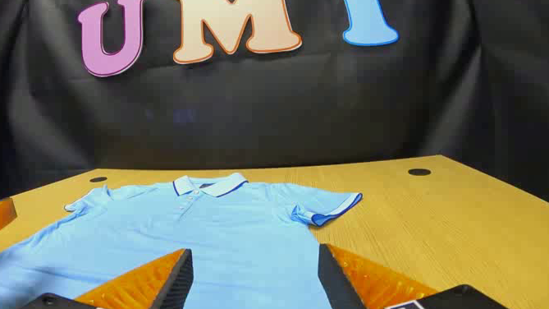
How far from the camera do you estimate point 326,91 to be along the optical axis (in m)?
0.674

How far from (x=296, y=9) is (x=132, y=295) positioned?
2.485 ft

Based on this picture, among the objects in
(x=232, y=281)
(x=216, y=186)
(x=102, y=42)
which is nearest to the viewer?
(x=232, y=281)

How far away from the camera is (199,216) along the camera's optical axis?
41.1 cm

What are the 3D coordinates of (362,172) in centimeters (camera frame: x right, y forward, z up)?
(21.5, 61.7, -5.1)

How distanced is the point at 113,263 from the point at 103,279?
1.42 inches

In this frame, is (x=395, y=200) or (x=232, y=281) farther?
(x=395, y=200)

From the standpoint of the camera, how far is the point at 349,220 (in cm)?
38.9

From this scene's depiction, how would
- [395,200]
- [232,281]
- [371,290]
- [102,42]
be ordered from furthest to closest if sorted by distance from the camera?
[102,42], [395,200], [232,281], [371,290]

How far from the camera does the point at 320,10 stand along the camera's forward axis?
62.1cm

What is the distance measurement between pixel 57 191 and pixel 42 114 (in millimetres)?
423

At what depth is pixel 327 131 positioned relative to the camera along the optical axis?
70.4 cm

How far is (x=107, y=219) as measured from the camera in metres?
0.373

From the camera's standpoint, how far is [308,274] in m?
0.262

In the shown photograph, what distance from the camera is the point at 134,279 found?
0.101 m

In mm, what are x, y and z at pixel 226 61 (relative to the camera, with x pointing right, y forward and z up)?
(-125, 657, 283)

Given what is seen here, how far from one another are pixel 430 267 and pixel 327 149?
1.667 feet

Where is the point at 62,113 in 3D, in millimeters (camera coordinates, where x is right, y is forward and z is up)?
(-718, 672, 143)

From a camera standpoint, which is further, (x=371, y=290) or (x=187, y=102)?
(x=187, y=102)

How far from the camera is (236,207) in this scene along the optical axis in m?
0.449

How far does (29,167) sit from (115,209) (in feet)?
2.345

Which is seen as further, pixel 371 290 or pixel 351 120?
pixel 351 120

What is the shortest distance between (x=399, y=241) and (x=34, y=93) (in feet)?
3.815
